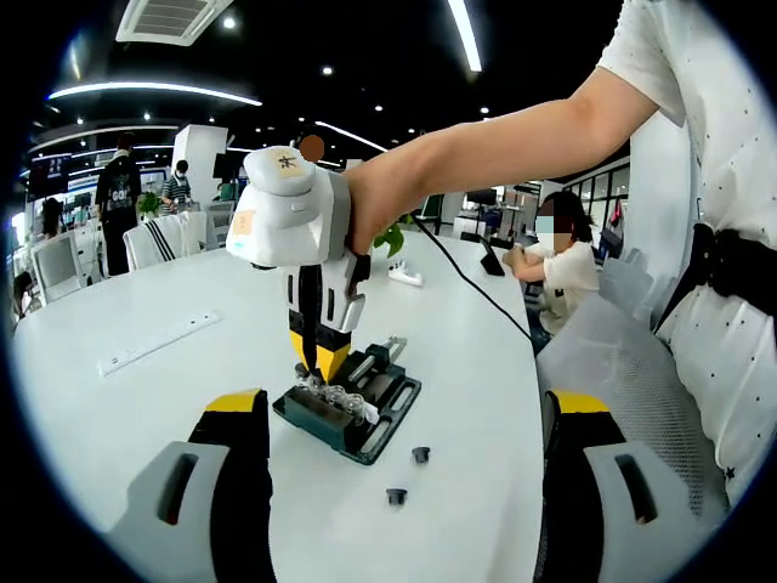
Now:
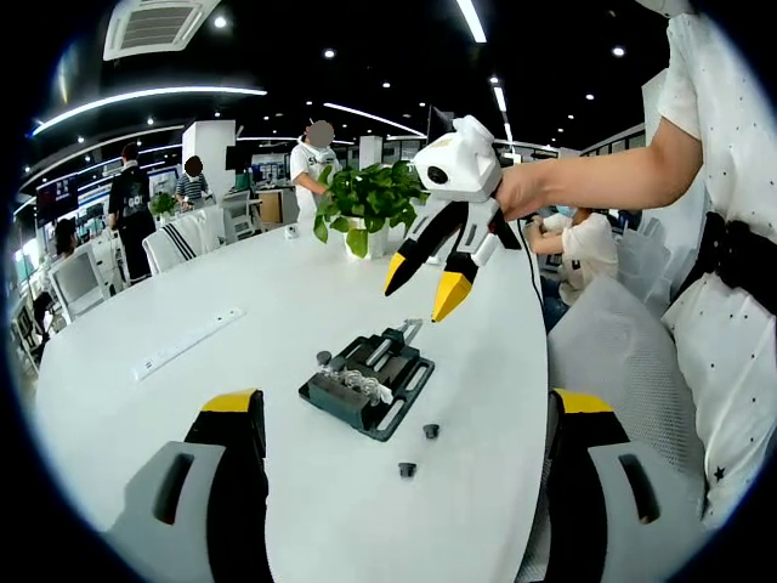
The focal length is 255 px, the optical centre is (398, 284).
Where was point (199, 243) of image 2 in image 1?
[180, 245]
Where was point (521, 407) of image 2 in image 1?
[513, 429]
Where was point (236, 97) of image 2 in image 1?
[232, 105]
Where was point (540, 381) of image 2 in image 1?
[530, 403]
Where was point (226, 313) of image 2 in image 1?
[200, 318]
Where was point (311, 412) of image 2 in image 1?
[288, 429]
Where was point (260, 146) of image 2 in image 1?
hidden
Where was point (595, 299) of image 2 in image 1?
[585, 319]
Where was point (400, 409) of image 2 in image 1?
[385, 431]
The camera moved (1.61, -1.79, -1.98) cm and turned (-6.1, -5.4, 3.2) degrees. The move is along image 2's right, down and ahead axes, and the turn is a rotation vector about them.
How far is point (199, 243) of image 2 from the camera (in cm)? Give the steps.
Same point in image 1: (180, 245)
Lens distortion: too large to triangulate
Estimated depth ≈ 77.6 cm
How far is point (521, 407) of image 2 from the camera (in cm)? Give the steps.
Same point in image 1: (513, 429)
Lens distortion: too large to triangulate
Estimated depth ≈ 28.3 cm
